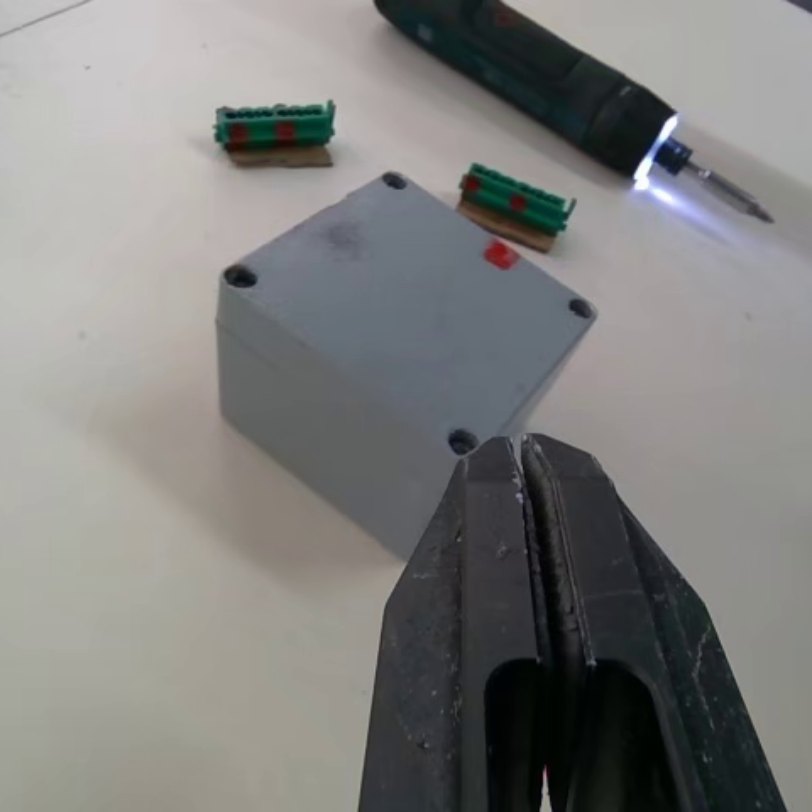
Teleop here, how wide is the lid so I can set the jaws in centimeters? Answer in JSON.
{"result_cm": 7.7}
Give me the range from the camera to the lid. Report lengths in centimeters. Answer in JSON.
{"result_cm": 17.7}
